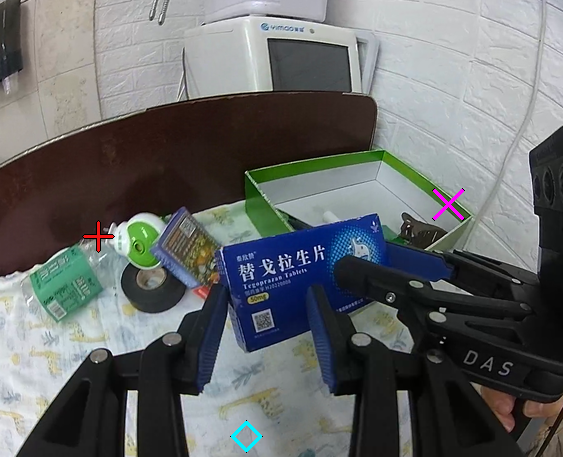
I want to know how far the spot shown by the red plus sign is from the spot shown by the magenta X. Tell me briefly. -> About 19.4 inches.
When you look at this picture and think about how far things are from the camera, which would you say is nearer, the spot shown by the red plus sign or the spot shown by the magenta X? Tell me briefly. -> The spot shown by the red plus sign is the nearer one.
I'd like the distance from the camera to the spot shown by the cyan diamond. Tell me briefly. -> Roughly 5.9 inches from the viewpoint.
